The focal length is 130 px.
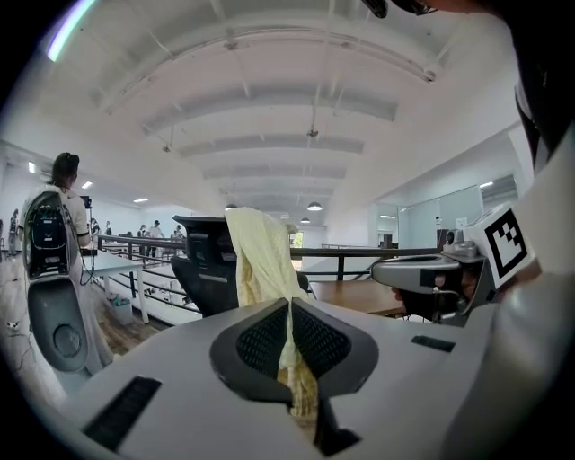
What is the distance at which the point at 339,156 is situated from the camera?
11.133ft

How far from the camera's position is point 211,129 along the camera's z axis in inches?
98.48

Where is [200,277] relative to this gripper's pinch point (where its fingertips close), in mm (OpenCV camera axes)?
(-275, 90, 253)

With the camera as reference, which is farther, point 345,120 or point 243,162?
point 243,162

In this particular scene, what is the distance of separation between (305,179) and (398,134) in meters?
2.985

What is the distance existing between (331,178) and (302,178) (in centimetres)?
103.8

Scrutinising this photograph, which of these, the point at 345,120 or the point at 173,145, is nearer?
the point at 345,120

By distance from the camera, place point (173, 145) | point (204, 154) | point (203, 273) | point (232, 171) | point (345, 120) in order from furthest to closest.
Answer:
point (232, 171)
point (204, 154)
point (173, 145)
point (345, 120)
point (203, 273)

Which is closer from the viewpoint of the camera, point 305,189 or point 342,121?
point 342,121

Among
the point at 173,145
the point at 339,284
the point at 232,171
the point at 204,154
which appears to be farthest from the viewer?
the point at 232,171

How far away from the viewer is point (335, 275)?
128.6cm

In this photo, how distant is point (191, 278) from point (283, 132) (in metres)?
3.458

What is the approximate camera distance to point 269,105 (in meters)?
2.015

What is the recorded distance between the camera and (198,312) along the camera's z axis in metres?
1.299

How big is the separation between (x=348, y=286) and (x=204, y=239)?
3.700 ft

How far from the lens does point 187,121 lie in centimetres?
207.6

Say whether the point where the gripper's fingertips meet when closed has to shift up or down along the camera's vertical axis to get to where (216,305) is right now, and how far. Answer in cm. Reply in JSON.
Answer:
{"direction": "down", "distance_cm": 22.5}

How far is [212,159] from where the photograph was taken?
3.597 m

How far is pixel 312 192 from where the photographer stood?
4.949 metres

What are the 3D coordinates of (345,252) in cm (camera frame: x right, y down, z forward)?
(55.2, 21.5, 123.5)

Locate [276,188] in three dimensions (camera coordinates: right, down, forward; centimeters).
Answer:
(-43.0, -157.1, 488.1)

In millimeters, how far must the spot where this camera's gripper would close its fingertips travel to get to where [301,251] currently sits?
1045

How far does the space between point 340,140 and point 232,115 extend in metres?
2.527

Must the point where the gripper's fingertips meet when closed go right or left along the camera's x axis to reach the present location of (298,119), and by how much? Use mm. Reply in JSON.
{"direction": "right", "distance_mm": 218}

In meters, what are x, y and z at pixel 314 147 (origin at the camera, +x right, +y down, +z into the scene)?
(0.716, -2.198, 3.236)

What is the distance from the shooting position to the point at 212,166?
155.18 inches

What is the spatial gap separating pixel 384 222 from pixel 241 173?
16.870 feet
